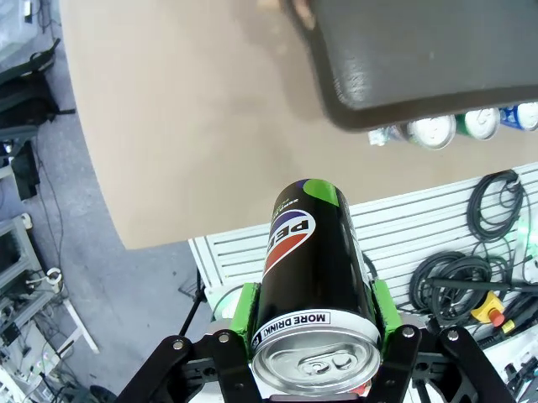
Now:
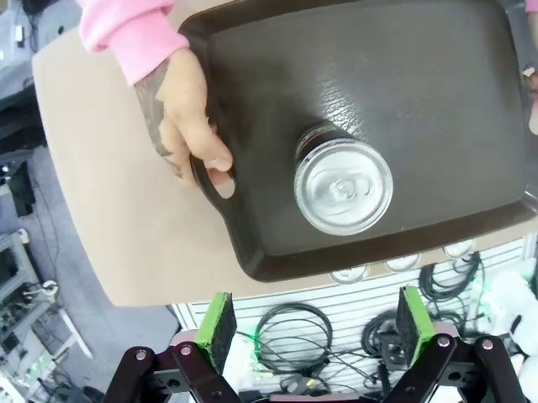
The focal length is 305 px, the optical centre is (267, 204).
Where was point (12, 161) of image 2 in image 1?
[16, 138]
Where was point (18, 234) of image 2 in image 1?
[20, 219]
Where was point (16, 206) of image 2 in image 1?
[19, 189]
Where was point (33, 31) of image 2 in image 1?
[41, 7]
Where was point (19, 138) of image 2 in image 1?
[25, 112]
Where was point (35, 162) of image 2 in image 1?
[40, 140]
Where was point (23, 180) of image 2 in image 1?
[28, 160]
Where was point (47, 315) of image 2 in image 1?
[51, 307]
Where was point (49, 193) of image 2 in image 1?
[53, 173]
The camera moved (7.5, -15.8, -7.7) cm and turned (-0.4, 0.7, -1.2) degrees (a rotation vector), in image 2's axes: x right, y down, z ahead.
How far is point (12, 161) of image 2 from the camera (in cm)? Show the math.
In image 1: (16, 138)
Lens distortion: too large to triangulate
Depth by eye: about 139.7 cm
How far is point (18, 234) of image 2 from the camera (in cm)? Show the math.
In image 1: (20, 219)
Lens distortion: too large to triangulate
Depth by eye: about 162.7 cm
